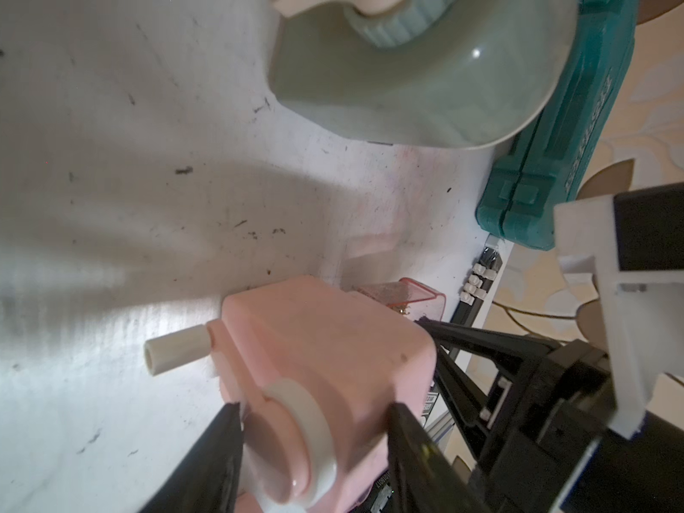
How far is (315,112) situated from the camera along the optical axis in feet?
0.35

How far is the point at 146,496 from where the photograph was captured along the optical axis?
0.13m

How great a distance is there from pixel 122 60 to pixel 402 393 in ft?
0.43

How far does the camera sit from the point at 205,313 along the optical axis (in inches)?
4.83

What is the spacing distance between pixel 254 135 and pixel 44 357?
0.10 m

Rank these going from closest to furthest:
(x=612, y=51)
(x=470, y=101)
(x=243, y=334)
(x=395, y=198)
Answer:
(x=470, y=101)
(x=243, y=334)
(x=395, y=198)
(x=612, y=51)

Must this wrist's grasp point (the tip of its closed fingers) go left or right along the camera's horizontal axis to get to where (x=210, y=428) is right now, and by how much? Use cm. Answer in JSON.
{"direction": "left", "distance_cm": 2.8}

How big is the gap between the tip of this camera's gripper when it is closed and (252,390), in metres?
0.02

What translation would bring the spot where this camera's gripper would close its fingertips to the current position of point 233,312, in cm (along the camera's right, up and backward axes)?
(-3.7, 2.8, -2.3)

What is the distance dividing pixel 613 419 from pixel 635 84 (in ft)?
1.90

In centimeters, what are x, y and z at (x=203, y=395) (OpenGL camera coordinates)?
(-6.9, -6.4, -13.6)

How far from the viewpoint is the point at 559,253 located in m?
0.17

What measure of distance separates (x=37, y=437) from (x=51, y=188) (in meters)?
0.08

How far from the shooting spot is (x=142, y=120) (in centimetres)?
8.4

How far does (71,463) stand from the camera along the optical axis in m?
0.10

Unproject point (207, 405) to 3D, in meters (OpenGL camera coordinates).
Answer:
(-0.069, -0.070, -0.139)

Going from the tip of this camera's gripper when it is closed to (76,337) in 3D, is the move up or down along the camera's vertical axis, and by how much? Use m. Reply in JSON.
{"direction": "up", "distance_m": 0.025}

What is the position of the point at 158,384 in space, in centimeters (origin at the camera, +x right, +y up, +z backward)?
(-7.9, -5.2, -11.7)

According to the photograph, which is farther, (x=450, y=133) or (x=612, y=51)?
(x=612, y=51)

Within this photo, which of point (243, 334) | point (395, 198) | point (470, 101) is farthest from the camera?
point (395, 198)

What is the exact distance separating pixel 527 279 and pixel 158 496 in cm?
63.8

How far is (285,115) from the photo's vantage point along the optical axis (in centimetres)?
12.1

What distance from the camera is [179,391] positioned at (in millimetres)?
125

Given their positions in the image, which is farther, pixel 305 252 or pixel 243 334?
pixel 305 252

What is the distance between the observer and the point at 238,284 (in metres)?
0.13

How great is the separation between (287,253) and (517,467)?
0.15 metres

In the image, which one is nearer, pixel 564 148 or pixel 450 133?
pixel 450 133
